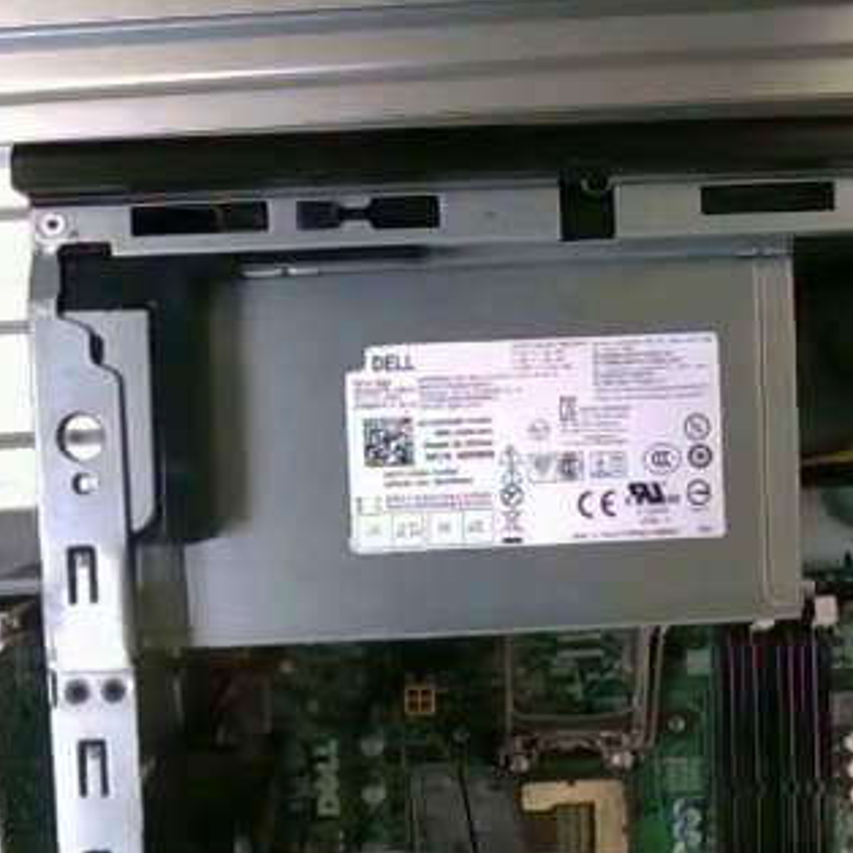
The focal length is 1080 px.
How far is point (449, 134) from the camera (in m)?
0.209
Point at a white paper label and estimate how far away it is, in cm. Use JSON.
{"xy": [574, 438], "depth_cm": 22.3}
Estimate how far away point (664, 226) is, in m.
0.212
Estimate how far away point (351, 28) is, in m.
0.370
